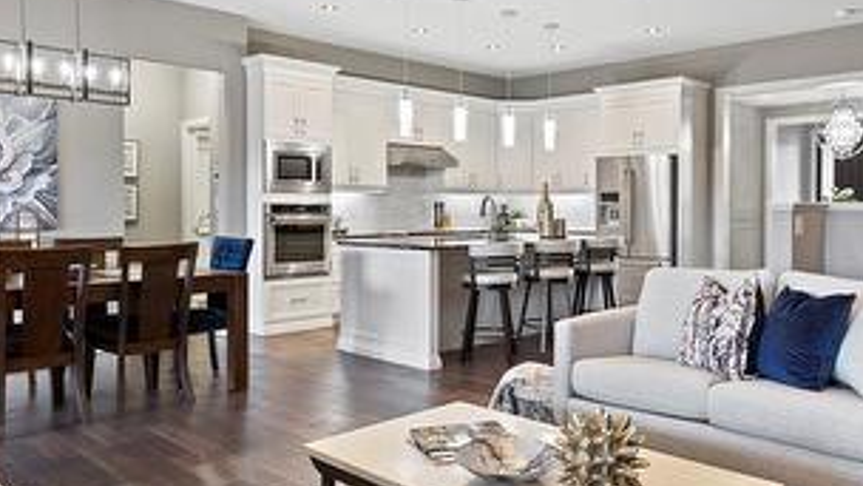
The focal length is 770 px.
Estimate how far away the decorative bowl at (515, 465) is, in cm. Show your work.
Edge pixels: (455, 460), (551, 460)
Physical span ≈ 27.6 cm
Span in pixels = 551 − 455 = 96 px
Distance from the camera = focal length × physical span / span in pixels = 770 × 27.6 / 96 = 221.4 cm
